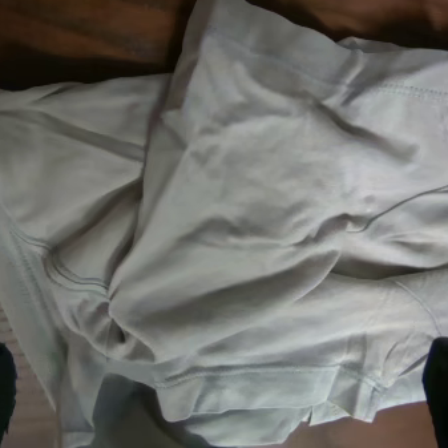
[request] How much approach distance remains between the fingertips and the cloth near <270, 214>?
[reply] Ignoring sideways offset, the cloth near <270, 214> is ahead of the fingertips along the approach axis by 10.2cm.
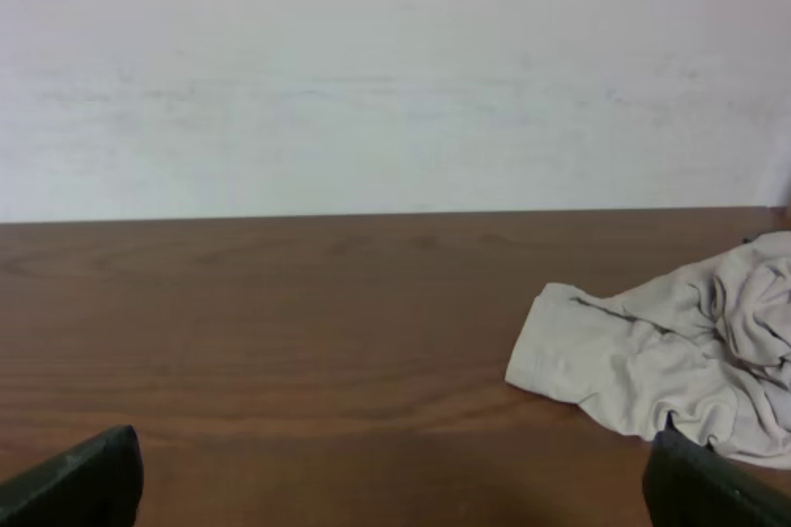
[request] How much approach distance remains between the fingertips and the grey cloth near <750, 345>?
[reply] Ignoring sideways offset, the grey cloth near <750, 345> is ahead of the fingertips along the approach axis by 21.9cm.
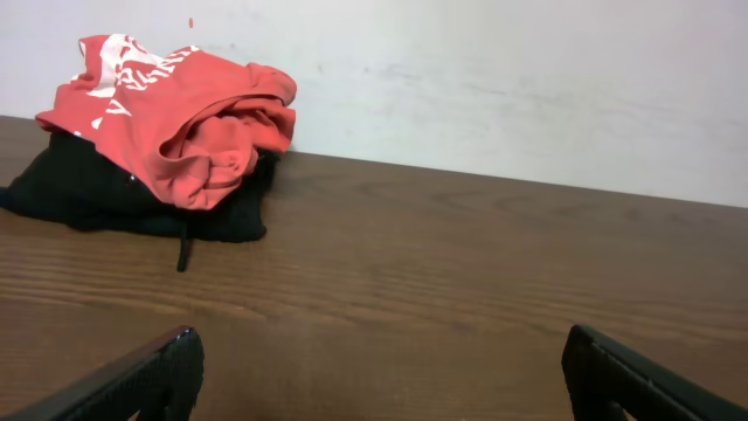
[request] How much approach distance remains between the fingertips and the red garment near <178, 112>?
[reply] Ignoring sideways offset, the red garment near <178, 112> is ahead of the fingertips along the approach axis by 26.0cm.
